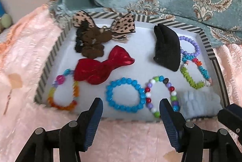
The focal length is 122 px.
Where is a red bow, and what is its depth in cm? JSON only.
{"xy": [102, 66], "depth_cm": 19.3}
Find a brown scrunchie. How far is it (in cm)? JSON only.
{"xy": [90, 43], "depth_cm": 21.8}
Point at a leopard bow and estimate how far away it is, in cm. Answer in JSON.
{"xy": [124, 25], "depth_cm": 25.3}
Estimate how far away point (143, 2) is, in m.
0.289
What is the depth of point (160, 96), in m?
0.199
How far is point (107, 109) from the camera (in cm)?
17.9
